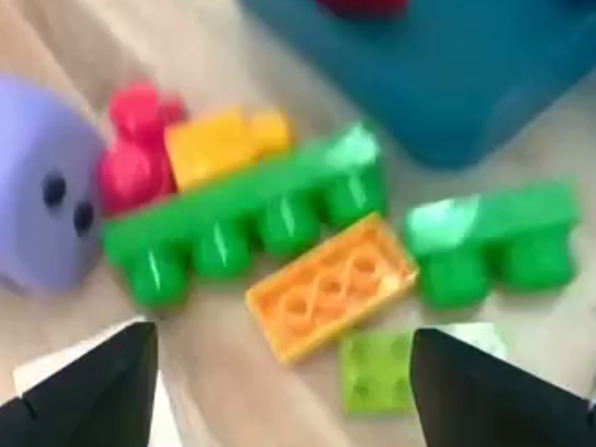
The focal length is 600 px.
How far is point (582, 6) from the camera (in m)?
0.282
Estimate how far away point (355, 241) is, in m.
0.251
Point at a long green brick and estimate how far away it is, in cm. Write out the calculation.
Position in the image: (315, 186)
Endpoints: (124, 271), (382, 167)
Apparent size = sqrt((382 - 124)**2 + (271 - 167)**2) = 278 px
Real size ~ 12.0 cm
Distance from the camera = focal length * real size / apparent size = 600 * 12.0 / 278 = 25.9 cm
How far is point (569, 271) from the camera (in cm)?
22.5
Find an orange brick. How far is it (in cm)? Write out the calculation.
Position in the image: (352, 275)
Endpoints: (264, 330), (400, 246)
Apparent size = sqrt((400 - 264)**2 + (330 - 246)**2) = 160 px
Real size ~ 6.5 cm
Distance from the camera = focal length * real size / apparent size = 600 * 6.5 / 160 = 24.4 cm
